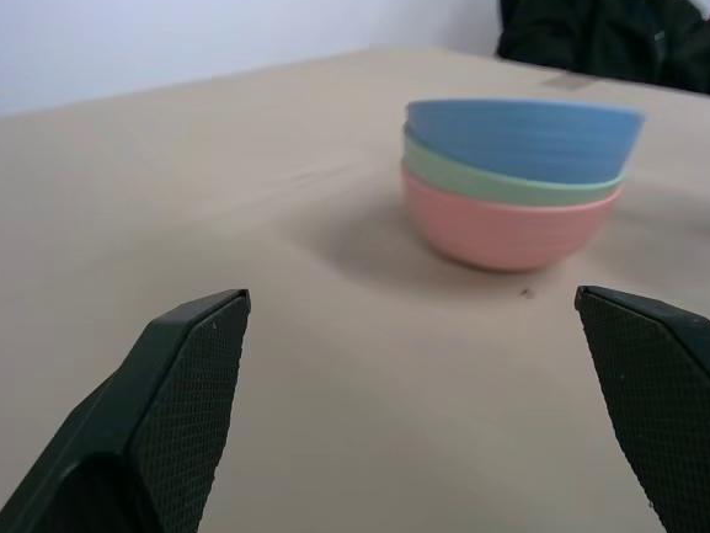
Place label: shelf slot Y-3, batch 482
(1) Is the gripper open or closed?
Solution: Open
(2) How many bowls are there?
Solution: Three
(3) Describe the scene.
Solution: A stack of colourful bowls sits on a pale beige surface, with a blue one on top, a green one in the middle and a pink one at the bottom. Two dark, textured gripper fingers reach in from the lower corners. Something dark, like fabric, is in the background at the upper right.
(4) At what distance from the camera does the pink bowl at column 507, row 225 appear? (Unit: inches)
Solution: 10.0 inches from the camera.
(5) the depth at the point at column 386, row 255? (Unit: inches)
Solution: Somewhere near 12.0 inches.
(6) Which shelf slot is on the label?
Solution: Y-3
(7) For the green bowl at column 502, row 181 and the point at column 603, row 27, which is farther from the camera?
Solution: The farther one is the point at column 603, row 27.
